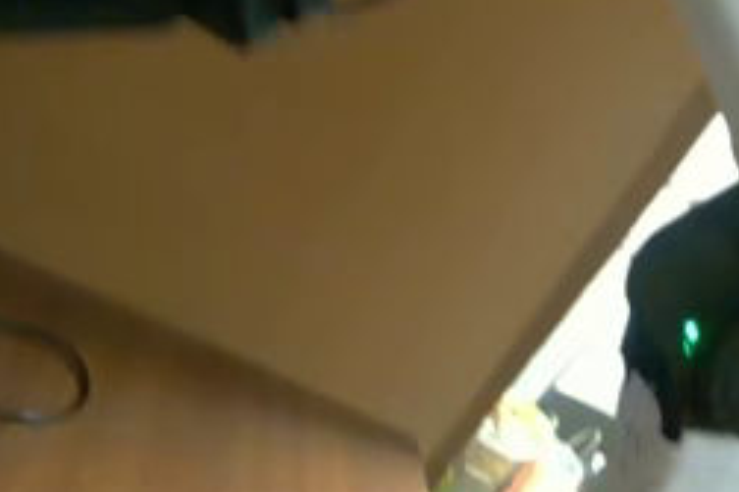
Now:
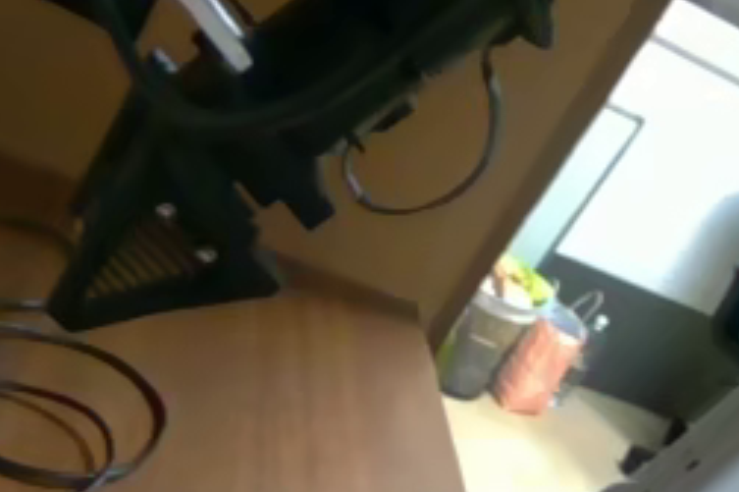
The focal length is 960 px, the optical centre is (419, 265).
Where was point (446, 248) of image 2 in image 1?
[450, 383]
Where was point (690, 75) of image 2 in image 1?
hidden
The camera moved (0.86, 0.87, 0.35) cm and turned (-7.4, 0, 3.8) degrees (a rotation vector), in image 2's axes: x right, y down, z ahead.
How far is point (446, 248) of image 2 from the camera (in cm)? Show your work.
Match in image 1: (450, 383)
Lens distortion: small
With the camera's turn undone = (450, 383) rotated by (7.4, 0, -3.8) degrees = (453, 256)
Shift in y = 256 - 248 = 8 px, too small to triangulate
Depth by eye ~ 100.7 cm
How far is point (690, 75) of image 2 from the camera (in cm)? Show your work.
Match in image 1: hidden, so can't triangulate
Depth by eye ~ 264.2 cm
